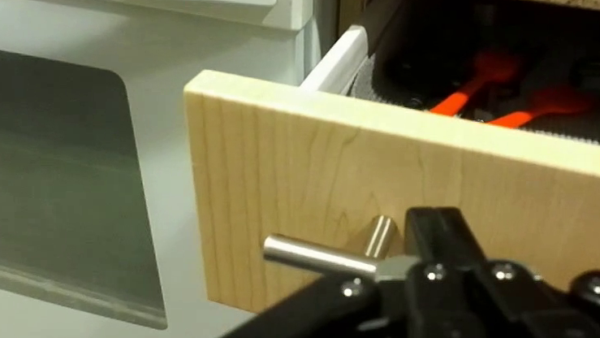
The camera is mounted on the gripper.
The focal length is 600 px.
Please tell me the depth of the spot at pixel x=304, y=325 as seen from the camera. approximately 10.6 centimeters
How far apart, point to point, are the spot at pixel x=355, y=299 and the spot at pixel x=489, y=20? approximately 43.8 centimeters
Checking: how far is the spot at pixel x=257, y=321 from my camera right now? approximately 10.9 centimeters
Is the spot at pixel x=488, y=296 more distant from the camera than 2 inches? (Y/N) Y
